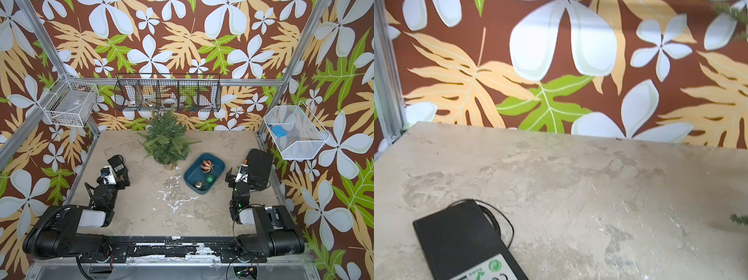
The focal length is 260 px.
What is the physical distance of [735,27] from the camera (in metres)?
0.475

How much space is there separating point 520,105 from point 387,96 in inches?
9.81

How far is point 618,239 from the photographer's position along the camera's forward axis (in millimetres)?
294

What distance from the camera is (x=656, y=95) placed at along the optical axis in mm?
514

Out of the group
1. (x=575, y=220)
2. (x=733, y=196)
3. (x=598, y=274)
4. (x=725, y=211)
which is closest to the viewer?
(x=598, y=274)

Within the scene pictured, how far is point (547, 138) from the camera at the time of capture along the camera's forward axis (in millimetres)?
491

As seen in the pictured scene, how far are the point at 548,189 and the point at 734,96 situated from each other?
0.387 meters

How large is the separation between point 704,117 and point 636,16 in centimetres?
22.0

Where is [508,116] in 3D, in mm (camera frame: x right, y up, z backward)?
(-108, 42, -515)

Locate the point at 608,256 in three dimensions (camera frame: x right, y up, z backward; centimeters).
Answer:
(4.9, -11.7, -27.1)

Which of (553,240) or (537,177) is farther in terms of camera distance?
(537,177)

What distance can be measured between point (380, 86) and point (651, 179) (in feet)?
1.612

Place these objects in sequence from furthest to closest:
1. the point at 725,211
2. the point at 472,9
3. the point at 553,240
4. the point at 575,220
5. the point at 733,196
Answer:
the point at 472,9 → the point at 733,196 → the point at 725,211 → the point at 575,220 → the point at 553,240

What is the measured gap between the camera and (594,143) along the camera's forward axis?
49.4 centimetres

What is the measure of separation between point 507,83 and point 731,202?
15.57 inches

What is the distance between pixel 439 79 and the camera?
48.1 cm

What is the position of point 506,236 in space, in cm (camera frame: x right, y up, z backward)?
(-6.2, -10.1, -27.4)

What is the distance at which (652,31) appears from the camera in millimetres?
470

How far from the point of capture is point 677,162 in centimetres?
46.8

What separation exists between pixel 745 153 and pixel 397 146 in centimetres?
62.6

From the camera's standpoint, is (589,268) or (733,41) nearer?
(589,268)

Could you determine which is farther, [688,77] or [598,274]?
[688,77]

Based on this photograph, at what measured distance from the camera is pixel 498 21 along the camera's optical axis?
1.476 ft
